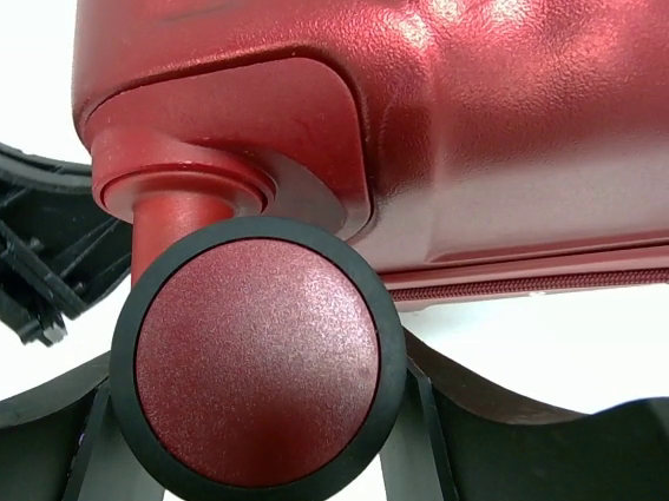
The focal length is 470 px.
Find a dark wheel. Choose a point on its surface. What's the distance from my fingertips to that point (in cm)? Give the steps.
Where the fingertips would meet: pixel (277, 318), depth ≈ 14.9 cm
Dark wheel: pixel (258, 361), depth ≈ 8.5 cm
Ahead = object depth − fingertip depth = 8.5 − 14.9 = -6.4 cm
Right of the fingertips ≈ -0.1 cm
Down from the fingertips ≈ 0.0 cm
Straight-line distance = √(ahead² + right² + down²) = √((-6.4)² + (-0.1)² + 0.0²) = 6.4 cm
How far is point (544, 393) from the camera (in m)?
0.278
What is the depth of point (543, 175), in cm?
11.1
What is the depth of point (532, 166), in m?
0.109
